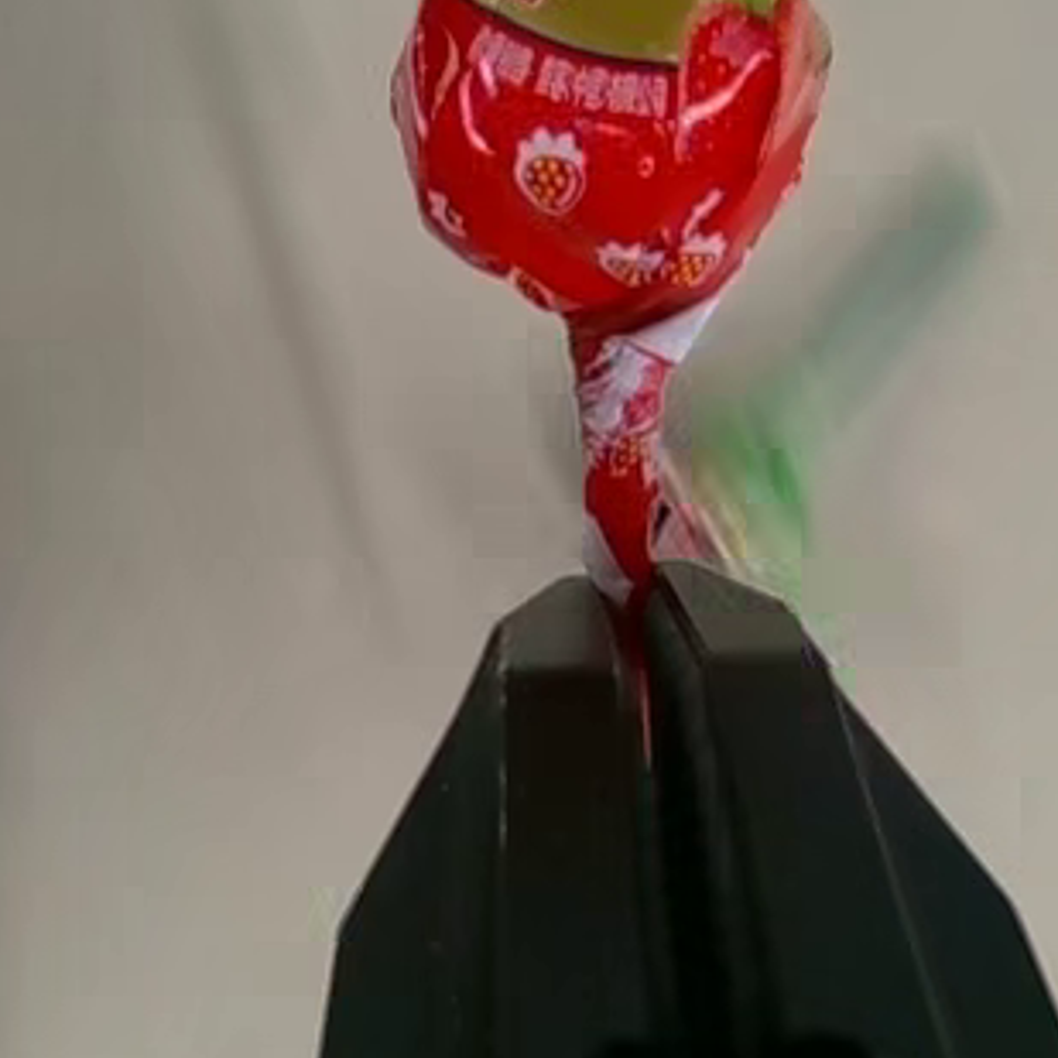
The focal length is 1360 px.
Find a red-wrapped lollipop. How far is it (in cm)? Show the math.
Pixel: (607, 80)
Endpoints: (407, 166), (750, 247)
Size in pixels = √((750 − 407)² + (247 − 166)²) = 352 px
Physical size ≈ 2.3 cm
Depth = focal length × physical size ÷ size in pixels = 1360 × 2.3 ÷ 352 = 8.9 cm
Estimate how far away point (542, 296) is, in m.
0.09
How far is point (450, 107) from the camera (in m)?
0.09
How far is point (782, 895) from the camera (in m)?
0.06
